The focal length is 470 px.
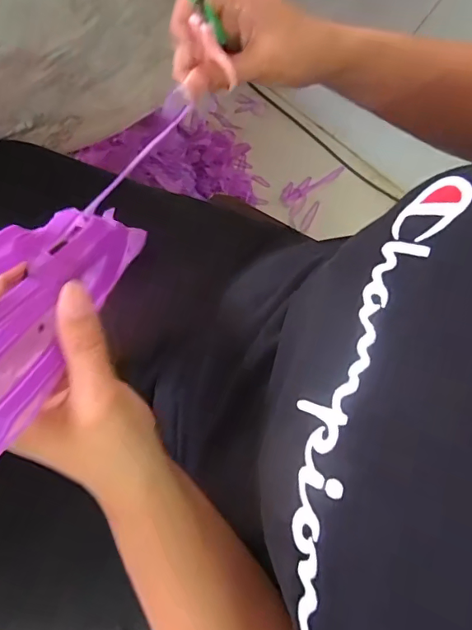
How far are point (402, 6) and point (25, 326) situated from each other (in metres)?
0.784

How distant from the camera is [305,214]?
1.122 metres

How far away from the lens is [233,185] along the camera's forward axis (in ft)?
3.367

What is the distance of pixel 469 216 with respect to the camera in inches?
9.69

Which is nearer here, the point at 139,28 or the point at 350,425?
the point at 350,425

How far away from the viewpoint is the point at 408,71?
1.191 ft

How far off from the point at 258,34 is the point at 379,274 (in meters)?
0.191

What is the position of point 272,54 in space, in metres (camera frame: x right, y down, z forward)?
(0.026, -0.188, 0.321)

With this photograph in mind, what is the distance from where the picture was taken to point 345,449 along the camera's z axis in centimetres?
23.3

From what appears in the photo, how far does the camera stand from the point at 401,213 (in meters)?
0.276

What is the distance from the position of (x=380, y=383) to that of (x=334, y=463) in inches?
1.69

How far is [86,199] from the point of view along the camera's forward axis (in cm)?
52.5

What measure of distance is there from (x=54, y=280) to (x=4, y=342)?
4.5cm

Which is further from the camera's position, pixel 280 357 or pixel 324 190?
pixel 324 190

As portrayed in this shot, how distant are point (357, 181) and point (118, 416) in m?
1.005

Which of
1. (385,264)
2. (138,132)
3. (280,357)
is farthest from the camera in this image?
(138,132)

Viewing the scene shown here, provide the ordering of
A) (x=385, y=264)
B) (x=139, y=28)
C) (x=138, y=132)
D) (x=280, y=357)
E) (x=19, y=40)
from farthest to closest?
(x=138, y=132) > (x=139, y=28) > (x=19, y=40) > (x=280, y=357) > (x=385, y=264)

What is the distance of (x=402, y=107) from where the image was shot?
38.8 centimetres

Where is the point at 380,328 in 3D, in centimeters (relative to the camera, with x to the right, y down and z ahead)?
(7.1, 0.4, 25.1)

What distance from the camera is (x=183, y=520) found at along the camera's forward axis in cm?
28.1

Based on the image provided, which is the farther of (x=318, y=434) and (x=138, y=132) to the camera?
(x=138, y=132)

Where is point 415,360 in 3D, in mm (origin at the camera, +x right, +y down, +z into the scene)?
(81, 18, 233)

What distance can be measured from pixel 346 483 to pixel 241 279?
201mm
